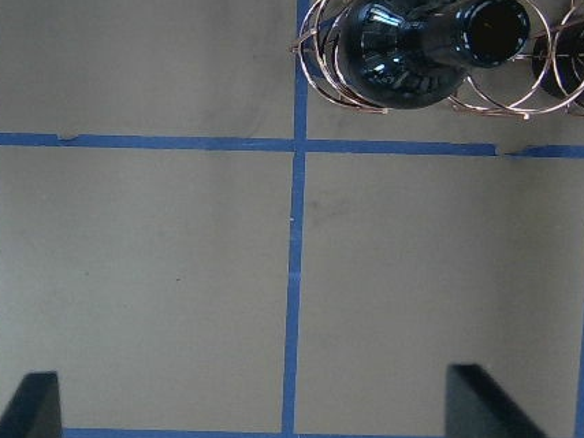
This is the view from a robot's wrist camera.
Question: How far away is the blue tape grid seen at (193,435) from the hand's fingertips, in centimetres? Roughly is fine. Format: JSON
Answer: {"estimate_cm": 40}

